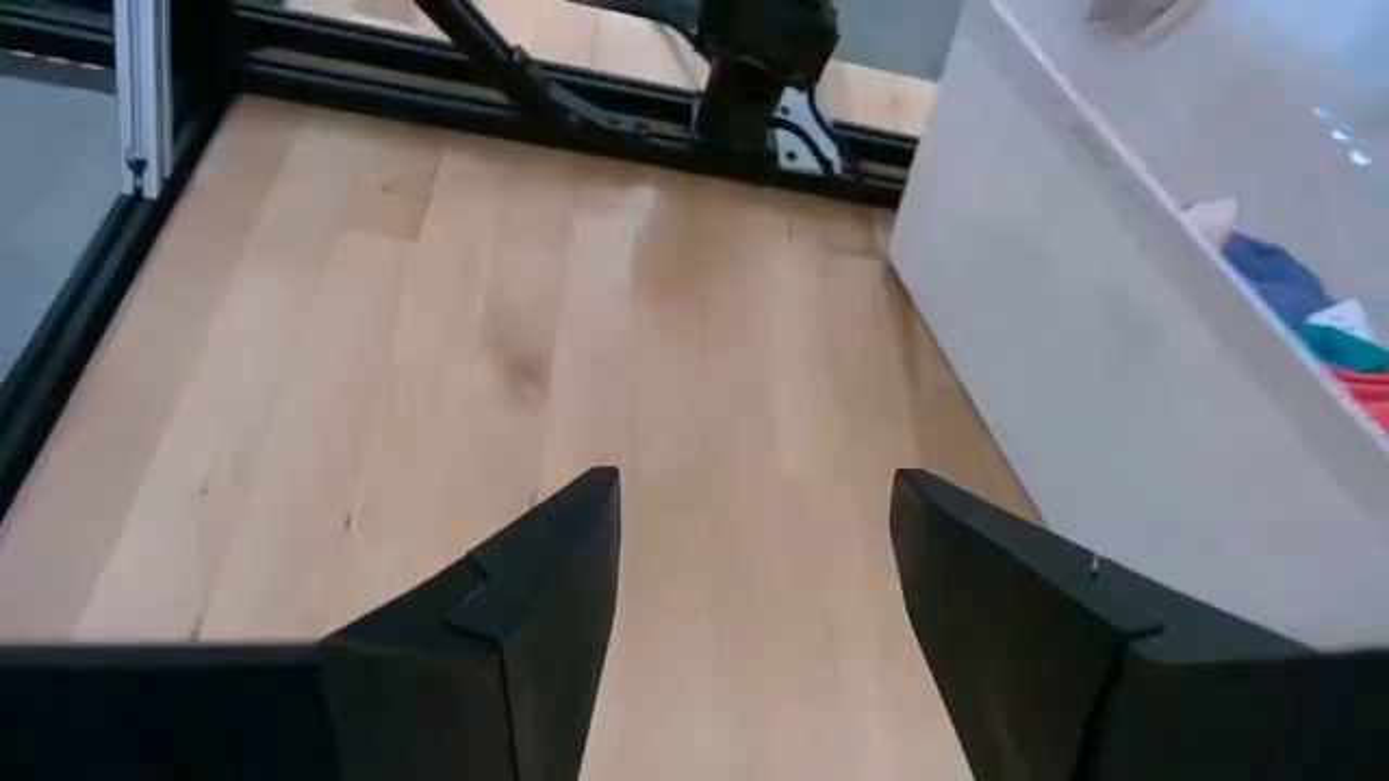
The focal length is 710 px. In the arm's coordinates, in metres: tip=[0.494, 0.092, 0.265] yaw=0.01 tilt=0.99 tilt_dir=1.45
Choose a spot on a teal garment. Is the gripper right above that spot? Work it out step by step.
Teal garment: at (1342, 350)
Going straight down, the gripper lands at: (600, 759)
Gap right in the picture ≈ 0.364 m
Gap up in the picture ≈ 0.180 m
Picture right, in the arm's axes = (cos(yaw), sin(yaw)) = (cos(0.01), sin(0.01)) = (1.000, 0.010)
Picture up, in the arm's axes = (-sin(yaw), cos(yaw)) = (-0.010, 1.000)
Move = gap right × picture right + gap up × picture up = 0.364 × (1.000, 0.010) + 0.180 × (-0.010, 1.000) = (0.362, 0.184) m
New position = tip + move = (0.494, 0.092) + (0.362, 0.184) = (0.856, 0.276) m
Distance to move = √(0.362² + 0.184²) = 0.406 m
Lined up (within 0.02 m)? 0.406 ≥ 0.02, so no
